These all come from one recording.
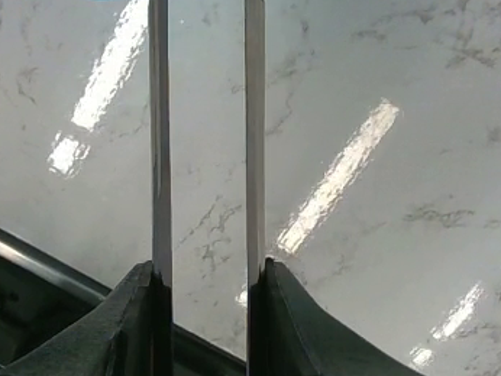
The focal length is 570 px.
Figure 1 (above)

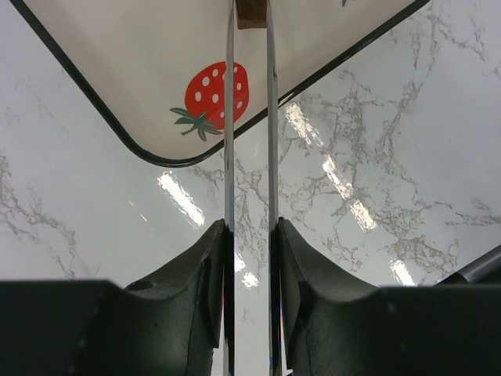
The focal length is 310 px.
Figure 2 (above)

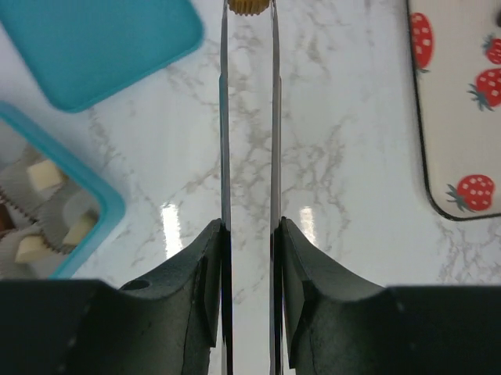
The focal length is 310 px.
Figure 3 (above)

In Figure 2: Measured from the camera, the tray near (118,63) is 0.218 m away.
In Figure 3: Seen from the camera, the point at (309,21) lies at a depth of 0.357 m.
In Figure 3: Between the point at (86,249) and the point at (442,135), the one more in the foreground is the point at (86,249).
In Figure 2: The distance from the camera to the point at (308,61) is 0.222 m.
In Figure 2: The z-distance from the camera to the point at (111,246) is 0.254 m.
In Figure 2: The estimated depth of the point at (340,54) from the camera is 0.208 m.
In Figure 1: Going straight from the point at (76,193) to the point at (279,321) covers 0.255 m.
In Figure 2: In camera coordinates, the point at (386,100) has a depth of 0.235 m.
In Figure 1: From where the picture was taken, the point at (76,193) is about 0.334 m away.
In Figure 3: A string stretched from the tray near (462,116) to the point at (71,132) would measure 0.456 m.
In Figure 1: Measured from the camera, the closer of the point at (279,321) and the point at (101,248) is the point at (279,321).
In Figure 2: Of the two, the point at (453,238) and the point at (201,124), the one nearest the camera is the point at (201,124).
